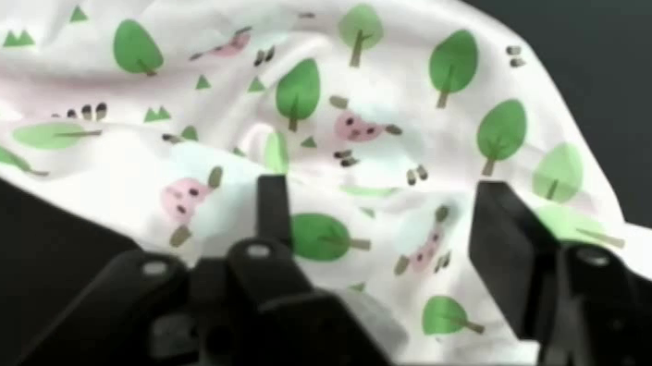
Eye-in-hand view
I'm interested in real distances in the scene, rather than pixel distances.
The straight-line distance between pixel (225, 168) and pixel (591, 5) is 11.5 centimetres.
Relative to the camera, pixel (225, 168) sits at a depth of 18.3 centimetres.
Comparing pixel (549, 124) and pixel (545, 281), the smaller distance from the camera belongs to pixel (545, 281).
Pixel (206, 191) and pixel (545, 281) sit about 8.8 centimetres from each other.
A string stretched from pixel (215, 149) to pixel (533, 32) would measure 9.8 centimetres.
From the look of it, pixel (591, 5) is 20.1 centimetres from the camera.
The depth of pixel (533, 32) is 20.1 centimetres.
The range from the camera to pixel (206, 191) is 18.0 centimetres.
